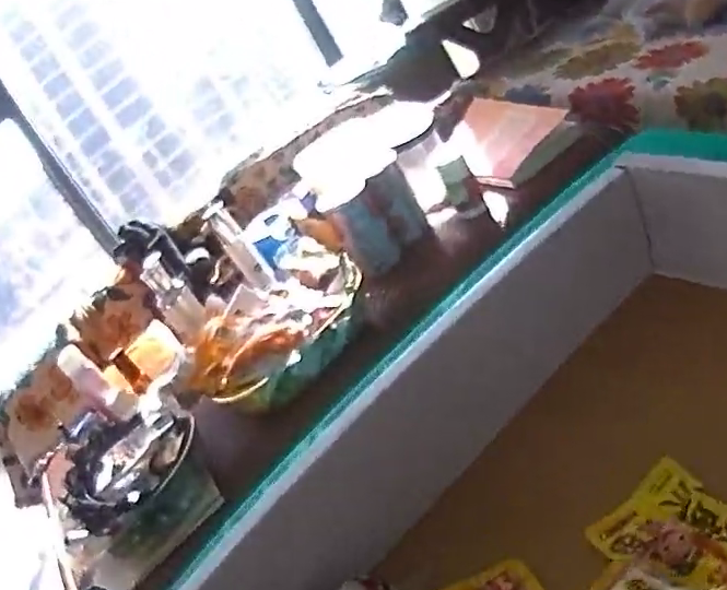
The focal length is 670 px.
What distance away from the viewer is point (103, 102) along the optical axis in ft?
8.501

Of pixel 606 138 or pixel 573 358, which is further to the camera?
pixel 606 138

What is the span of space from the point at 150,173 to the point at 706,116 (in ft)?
7.741

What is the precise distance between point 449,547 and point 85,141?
8.729ft

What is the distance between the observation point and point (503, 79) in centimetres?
139.3

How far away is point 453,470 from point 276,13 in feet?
9.221

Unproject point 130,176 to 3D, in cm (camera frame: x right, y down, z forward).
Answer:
(-100.4, -53.4, 274.7)

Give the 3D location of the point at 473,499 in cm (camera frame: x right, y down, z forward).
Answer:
(6.9, 13.1, 41.4)

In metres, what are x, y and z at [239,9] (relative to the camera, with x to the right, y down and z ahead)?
(-0.589, -1.250, 2.737)

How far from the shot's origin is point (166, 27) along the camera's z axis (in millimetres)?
2607

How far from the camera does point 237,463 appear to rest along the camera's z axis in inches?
29.44

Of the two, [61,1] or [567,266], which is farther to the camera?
[61,1]

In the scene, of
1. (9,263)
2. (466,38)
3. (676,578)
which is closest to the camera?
(676,578)

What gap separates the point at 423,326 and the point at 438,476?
22.4 cm

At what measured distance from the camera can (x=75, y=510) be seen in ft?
2.332

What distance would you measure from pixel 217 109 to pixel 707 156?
2555 mm

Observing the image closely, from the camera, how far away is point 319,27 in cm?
296.1

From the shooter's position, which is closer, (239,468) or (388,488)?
(388,488)

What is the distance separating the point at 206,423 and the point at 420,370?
50.9 centimetres

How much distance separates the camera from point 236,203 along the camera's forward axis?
1316 millimetres

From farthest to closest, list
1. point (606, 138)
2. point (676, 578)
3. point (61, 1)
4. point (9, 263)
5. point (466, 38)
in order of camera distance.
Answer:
1. point (9, 263)
2. point (61, 1)
3. point (466, 38)
4. point (606, 138)
5. point (676, 578)

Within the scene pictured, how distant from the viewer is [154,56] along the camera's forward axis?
2.631m

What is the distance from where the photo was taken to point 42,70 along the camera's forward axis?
94.50 inches
